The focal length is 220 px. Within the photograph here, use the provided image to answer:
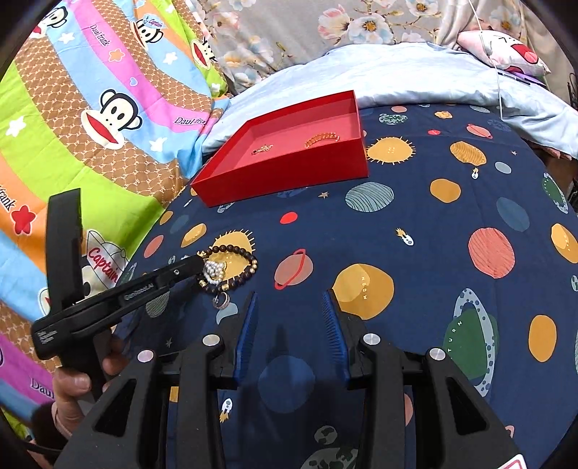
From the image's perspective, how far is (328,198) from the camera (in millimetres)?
234

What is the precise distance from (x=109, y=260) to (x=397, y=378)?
466mm

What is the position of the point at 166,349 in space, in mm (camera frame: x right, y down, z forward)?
(-127, 109, 187)

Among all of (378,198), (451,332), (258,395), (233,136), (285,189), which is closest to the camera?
(451,332)

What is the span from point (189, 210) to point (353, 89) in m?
0.421

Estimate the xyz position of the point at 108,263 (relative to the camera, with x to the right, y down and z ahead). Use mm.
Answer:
(-348, 38, 323)

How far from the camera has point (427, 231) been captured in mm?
163

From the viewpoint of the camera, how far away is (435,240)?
0.507 feet

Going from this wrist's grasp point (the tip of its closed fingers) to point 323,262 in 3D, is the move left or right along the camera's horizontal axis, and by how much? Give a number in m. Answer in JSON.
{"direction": "right", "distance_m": 0.027}

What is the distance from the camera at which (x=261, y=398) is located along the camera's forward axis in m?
0.130

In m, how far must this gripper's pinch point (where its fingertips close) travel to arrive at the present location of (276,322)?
0.047

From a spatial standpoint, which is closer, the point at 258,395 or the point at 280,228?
the point at 258,395

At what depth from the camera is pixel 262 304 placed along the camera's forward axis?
18.3 centimetres

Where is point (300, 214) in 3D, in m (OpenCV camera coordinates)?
(0.010, -0.031, 0.237)

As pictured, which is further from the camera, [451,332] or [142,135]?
[142,135]

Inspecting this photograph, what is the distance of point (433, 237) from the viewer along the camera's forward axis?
157 millimetres

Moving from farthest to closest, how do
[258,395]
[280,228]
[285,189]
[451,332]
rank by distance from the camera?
[285,189]
[280,228]
[258,395]
[451,332]

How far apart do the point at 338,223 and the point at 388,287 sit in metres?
0.082

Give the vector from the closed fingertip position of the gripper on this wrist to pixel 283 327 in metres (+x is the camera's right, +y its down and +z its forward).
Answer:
(-0.006, 0.028, 0.033)

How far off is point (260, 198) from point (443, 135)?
281mm

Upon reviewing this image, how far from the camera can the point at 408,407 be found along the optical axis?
0.302 ft

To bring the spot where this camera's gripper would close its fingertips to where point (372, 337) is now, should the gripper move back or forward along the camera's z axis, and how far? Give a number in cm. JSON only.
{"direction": "back", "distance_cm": 5.3}

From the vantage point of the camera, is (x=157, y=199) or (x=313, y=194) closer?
(x=313, y=194)

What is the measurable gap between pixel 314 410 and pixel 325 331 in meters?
0.057

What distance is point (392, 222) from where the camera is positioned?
0.184 metres

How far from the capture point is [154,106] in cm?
53.2

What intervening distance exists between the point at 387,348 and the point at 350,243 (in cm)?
12.5
